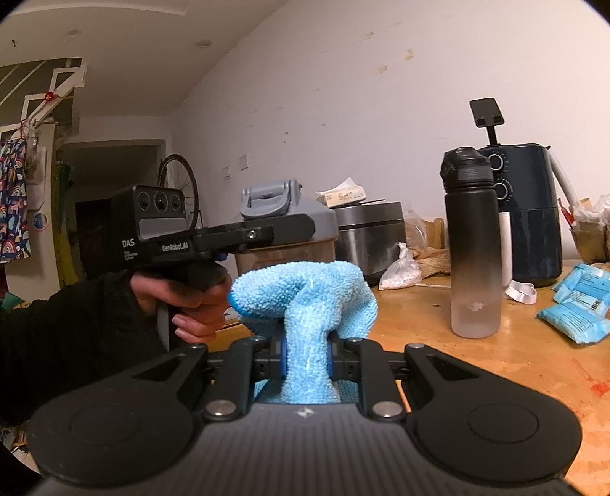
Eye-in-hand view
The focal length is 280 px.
Operator: For the log: distance between the spot at pixel <499, 166> and the spot at pixel <62, 251> (feet)? Reply in plain English.
Robot: About 9.3 feet apart.
Operator: Depth check: which is nearer the camera, the spot at pixel <142, 108> or the spot at pixel <499, 166>? Reply in plain English.
Robot: The spot at pixel <499, 166>, it seems.
Operator: Is the spot at pixel <79, 184> at less than 6 feet from the camera?
Robot: no
Operator: Which one is closer to the lens, the spot at pixel <505, 126> or the spot at pixel <62, 251>, in this image? Reply in plain English.
Robot: The spot at pixel <505, 126> is the nearer one.
Operator: Find the real distance, not the image one, between the spot at pixel <275, 50> and the spot at pixel <142, 108>. I need it in feet. Reply in plain English.
Robot: 5.5 feet or so.
Operator: Depth check: is the spot at pixel <275, 50> in front of the spot at pixel <375, 120> from the camera's point of view?
Robot: no
Operator: What's the spatial distance between the spot at pixel <505, 126> and the spot at pixel <79, 184> (feet)? Reply in plain English.
Robot: Roughly 14.5 feet.
